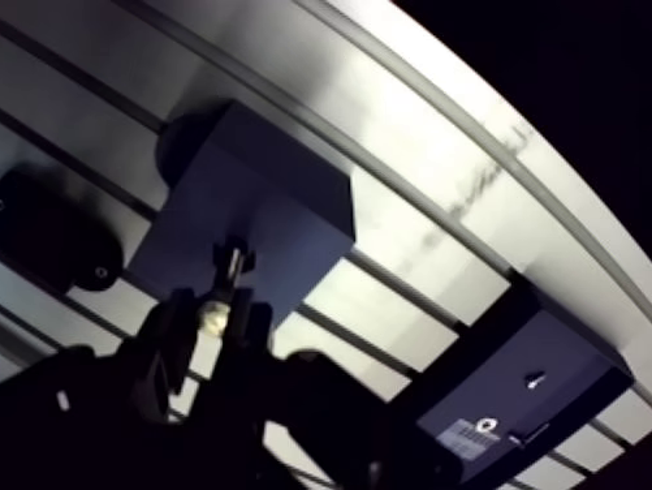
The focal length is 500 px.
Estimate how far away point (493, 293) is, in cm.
29.9
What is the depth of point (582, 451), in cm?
38.7
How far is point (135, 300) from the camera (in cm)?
31.9
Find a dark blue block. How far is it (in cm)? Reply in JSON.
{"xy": [260, 193], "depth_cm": 19.8}
